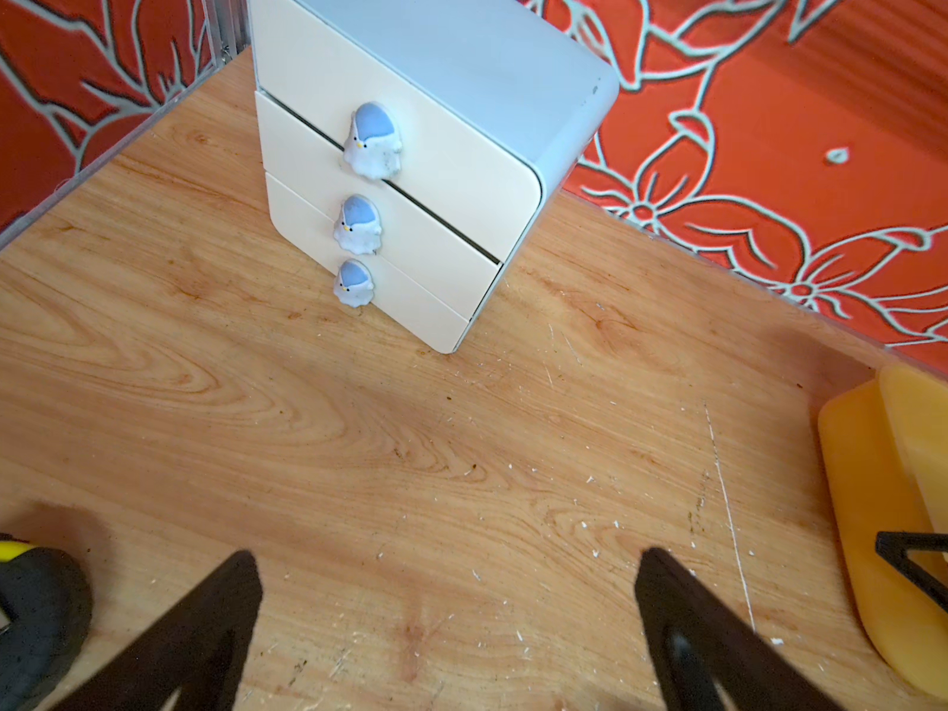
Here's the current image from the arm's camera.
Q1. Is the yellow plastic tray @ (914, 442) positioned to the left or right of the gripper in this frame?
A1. Right.

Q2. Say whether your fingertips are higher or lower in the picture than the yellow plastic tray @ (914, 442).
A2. Lower.

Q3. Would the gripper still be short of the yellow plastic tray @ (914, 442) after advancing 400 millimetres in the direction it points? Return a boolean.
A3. False

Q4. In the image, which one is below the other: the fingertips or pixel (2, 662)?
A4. Pixel (2, 662).

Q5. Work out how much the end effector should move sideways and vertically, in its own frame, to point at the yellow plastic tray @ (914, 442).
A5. Right 367 millimetres; down 115 millimetres.

